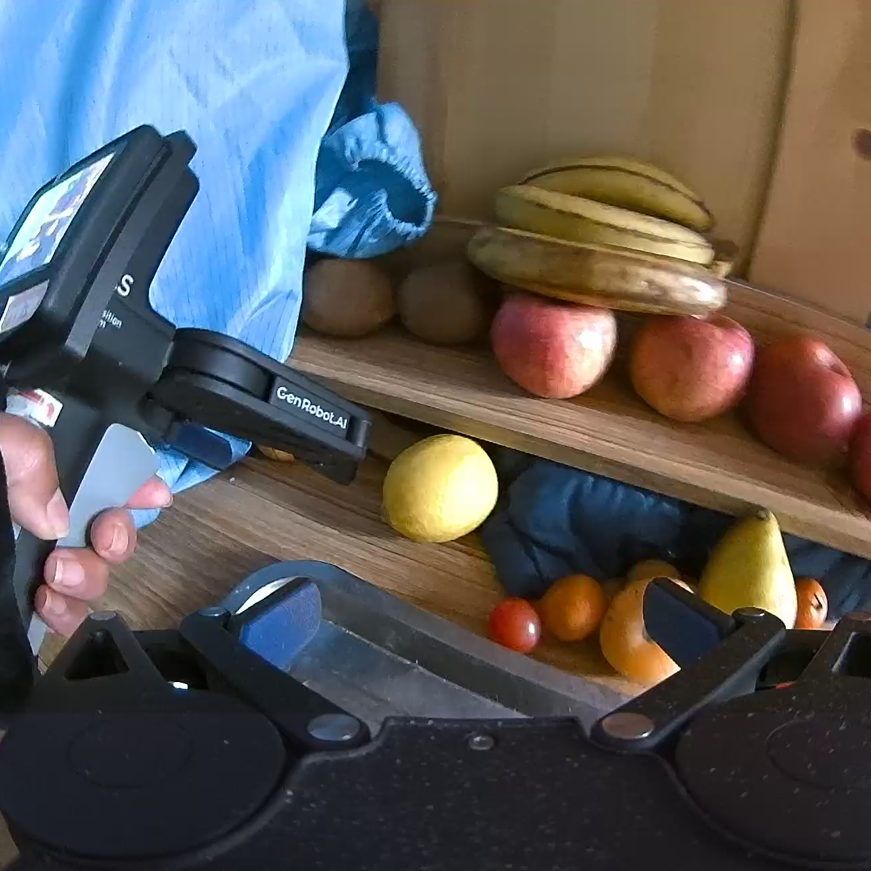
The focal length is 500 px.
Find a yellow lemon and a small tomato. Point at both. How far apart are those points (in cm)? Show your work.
Yellow lemon: at (439, 486), depth ≈ 24.5 cm
Small tomato: at (514, 625), depth ≈ 20.8 cm
Difference in the image plane ≈ 6.8 cm
Depth difference = 24.5 - 20.8 = 3.7 cm
Total distance = sqrt(difference in the image plane^2 + depth difference^2) = sqrt(6.8^2 + 3.7^2) = 7.7 cm
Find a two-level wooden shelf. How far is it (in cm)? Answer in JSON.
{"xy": [610, 436], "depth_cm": 24.0}
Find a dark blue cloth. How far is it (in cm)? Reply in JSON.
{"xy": [577, 523], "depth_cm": 24.1}
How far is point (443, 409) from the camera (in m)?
0.250
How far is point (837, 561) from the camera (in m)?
0.221
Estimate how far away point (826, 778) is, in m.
0.039
